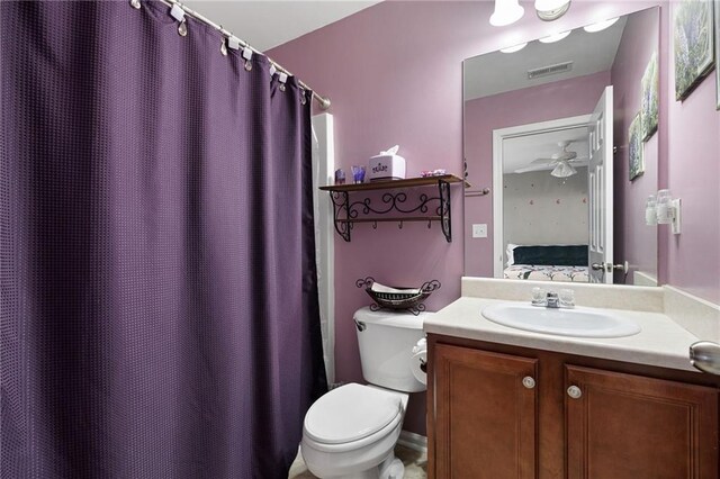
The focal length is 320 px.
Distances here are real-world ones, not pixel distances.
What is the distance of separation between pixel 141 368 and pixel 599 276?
177 cm

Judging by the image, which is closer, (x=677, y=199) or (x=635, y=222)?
(x=677, y=199)

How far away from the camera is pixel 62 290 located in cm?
87

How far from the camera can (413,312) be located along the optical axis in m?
1.66

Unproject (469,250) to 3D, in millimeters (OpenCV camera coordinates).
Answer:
(558, 54, 1620)

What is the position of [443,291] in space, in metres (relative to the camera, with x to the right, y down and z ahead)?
(0.44, 0.28, 1.69)

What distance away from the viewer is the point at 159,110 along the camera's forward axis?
107cm

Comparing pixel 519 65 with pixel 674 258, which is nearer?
pixel 674 258

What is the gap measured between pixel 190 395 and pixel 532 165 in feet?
5.68

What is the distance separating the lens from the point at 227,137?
4.28ft

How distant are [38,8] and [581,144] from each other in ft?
6.27

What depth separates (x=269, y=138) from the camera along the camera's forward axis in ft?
4.81

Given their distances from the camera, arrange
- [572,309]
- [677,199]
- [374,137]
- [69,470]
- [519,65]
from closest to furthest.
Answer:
1. [69,470]
2. [677,199]
3. [572,309]
4. [519,65]
5. [374,137]

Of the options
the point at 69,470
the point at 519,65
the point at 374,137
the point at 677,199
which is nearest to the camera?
the point at 69,470

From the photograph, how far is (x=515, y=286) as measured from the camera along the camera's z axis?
1.47 metres

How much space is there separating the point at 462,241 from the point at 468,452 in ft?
3.03

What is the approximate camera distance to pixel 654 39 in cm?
124

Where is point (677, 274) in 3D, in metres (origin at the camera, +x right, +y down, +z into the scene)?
(1.09, 0.12, 1.09)

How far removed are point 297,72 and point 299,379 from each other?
196 centimetres

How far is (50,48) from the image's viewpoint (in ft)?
2.78

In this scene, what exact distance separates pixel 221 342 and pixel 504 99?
1.68 meters

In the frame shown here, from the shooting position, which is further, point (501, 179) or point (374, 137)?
point (374, 137)

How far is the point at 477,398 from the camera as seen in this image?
1.05 metres
